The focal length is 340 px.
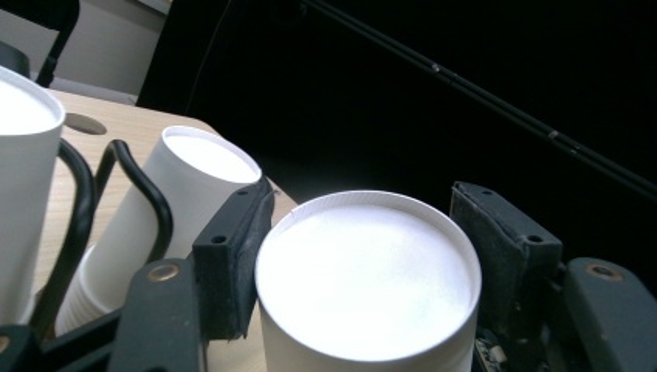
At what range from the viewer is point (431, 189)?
3.680ft

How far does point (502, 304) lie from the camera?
0.08 metres

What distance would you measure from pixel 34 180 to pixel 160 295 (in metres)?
0.08

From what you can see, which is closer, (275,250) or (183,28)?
(275,250)

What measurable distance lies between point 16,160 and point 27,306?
0.07 meters

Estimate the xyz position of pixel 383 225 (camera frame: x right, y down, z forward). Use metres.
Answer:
(0.015, 0.011, 0.092)

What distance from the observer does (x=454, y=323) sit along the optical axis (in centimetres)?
7.1

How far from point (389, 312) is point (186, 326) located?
42mm

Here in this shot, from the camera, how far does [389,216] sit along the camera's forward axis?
0.10m

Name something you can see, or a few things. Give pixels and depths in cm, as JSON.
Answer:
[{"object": "cup stacks", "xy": [197, 202], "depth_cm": 15.9}]

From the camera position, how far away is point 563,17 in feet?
3.12

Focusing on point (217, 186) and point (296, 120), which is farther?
point (296, 120)

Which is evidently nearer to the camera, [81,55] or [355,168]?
[355,168]

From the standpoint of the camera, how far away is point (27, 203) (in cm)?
10.7

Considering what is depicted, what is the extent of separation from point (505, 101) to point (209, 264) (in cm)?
114.2

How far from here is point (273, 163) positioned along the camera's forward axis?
4.545ft

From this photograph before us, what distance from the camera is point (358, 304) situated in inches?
3.00

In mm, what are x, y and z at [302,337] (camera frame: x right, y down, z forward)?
(-5, 31, 69)
